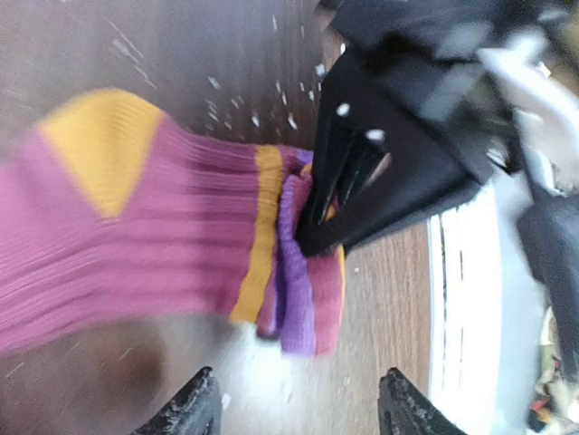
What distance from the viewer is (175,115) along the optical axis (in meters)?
0.12

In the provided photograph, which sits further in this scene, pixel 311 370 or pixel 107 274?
pixel 311 370

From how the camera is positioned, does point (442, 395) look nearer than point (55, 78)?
No

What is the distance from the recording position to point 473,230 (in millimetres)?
244

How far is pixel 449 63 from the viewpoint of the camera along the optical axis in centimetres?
6.3

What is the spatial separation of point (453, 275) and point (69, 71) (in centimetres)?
28.1

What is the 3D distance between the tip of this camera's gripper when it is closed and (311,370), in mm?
58

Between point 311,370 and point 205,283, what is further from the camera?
point 311,370

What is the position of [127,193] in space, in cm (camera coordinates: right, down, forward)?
(-6.6, -1.3, 10.5)

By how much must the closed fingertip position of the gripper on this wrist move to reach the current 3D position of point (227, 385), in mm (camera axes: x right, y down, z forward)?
(-33, 19, 30)

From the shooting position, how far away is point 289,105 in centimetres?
15.7

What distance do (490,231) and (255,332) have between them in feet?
0.83

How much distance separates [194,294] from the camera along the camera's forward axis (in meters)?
0.12

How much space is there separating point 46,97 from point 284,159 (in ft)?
0.38

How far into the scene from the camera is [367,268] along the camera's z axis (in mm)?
173

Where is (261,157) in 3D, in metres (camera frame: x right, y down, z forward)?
(-0.016, -0.032, 0.137)

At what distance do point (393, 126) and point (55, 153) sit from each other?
122 mm

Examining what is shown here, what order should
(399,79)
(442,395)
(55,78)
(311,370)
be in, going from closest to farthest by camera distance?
(399,79)
(55,78)
(311,370)
(442,395)

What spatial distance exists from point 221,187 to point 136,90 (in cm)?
6.1

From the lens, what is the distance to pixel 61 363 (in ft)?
0.29

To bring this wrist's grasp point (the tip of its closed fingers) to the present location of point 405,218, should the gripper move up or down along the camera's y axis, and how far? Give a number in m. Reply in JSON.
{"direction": "up", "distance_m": 0.056}

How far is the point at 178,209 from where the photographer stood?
117 millimetres

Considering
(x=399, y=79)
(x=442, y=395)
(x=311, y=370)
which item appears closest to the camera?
(x=399, y=79)

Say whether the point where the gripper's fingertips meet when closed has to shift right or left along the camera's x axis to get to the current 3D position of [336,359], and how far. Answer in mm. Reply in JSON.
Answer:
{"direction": "right", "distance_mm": 21}

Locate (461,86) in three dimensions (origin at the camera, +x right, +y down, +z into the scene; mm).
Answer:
(42, -36, 65)

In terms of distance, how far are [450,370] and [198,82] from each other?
0.27 m

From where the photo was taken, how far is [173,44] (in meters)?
0.12
